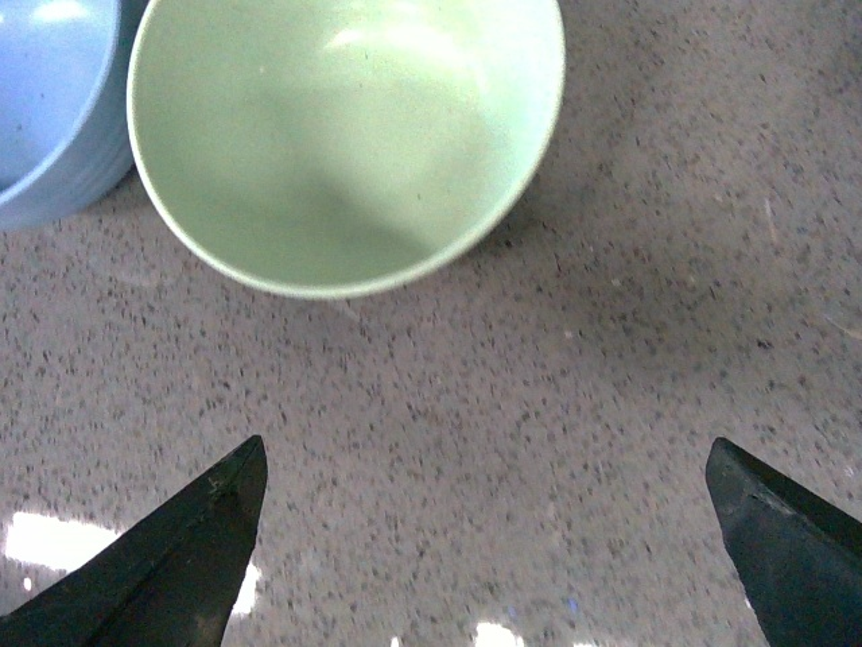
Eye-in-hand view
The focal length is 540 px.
how far do I still have to push forward to be even with the green bowl at x=344, y=135 Roughly 152 millimetres ahead of the tips.
Sideways and up-down adjustment to point the claw at the green bowl at x=344, y=135? Just 44 millimetres left and 29 millimetres up.
